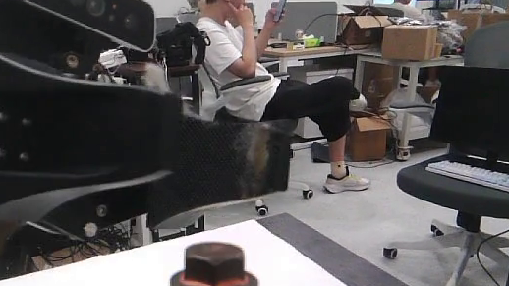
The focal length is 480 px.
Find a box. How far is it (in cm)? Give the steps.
Pixel: (405, 41)
Edge pixels: (409, 26), (409, 60)
Span in the image = 60 - 26 = 34 px
Physical span ≈ 18.6 cm
Distance = focal length × physical span / span in the image = 480 × 18.6 / 34 = 262.6 cm
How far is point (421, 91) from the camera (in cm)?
320.7
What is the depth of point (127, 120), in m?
0.140
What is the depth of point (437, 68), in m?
3.092
